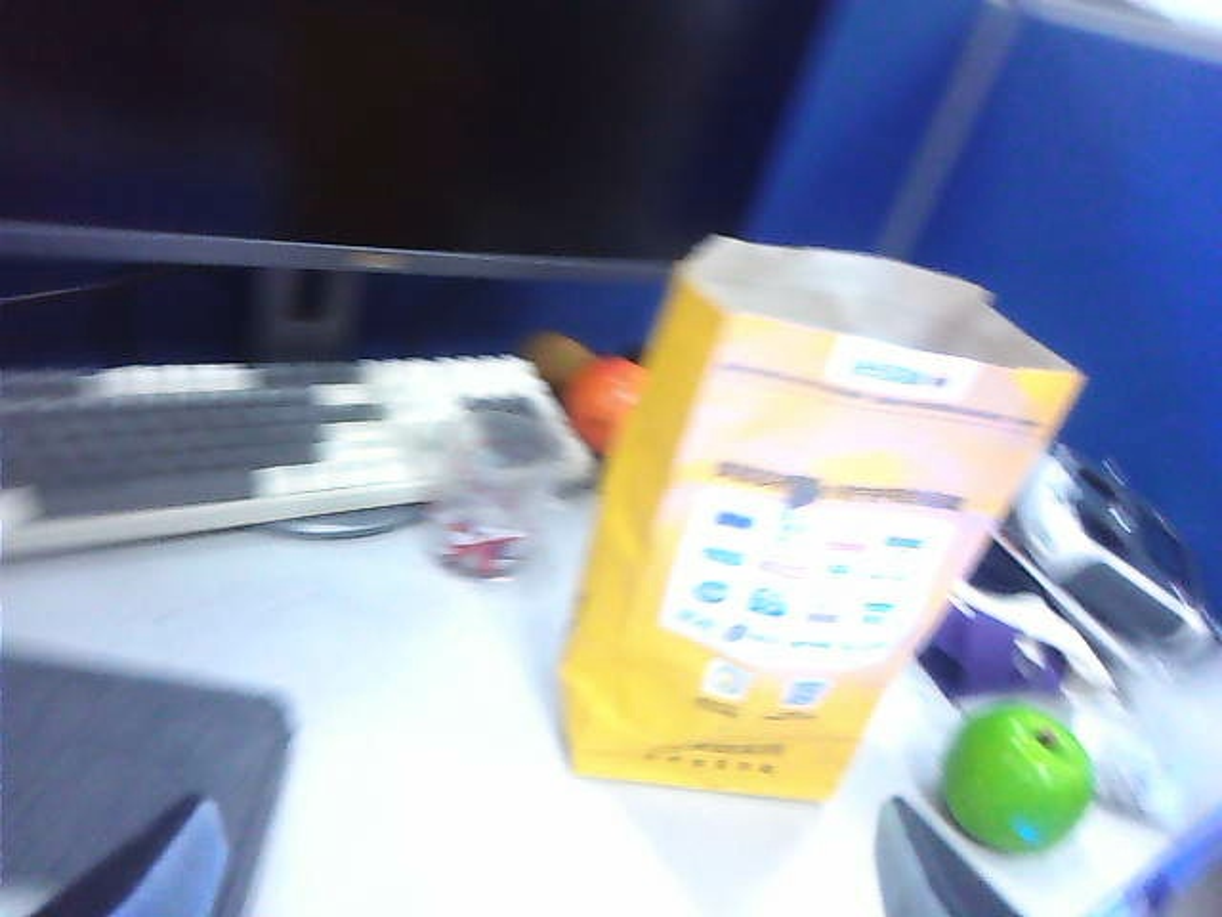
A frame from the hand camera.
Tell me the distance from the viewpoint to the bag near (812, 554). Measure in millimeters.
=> about 376 millimeters
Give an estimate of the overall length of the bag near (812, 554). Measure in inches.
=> about 11.3 inches
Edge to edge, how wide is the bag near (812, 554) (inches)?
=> about 6.6 inches
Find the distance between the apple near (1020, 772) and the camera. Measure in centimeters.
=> about 46.9 centimeters
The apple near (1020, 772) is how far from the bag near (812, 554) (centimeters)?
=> about 20.5 centimeters
